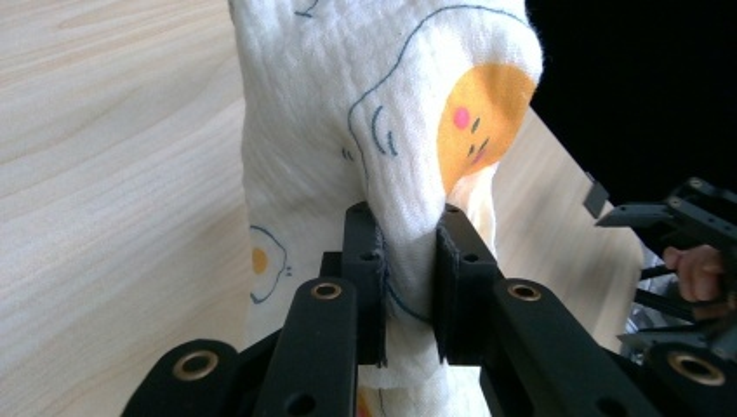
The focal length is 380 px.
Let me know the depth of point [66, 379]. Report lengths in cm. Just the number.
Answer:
15.3
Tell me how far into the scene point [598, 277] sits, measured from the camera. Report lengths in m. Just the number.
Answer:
0.346
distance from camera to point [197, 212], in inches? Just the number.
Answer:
7.9
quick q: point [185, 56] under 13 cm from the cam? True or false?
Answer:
False.
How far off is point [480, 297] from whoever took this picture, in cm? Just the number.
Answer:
7.8
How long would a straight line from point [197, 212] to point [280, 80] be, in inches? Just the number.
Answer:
5.2
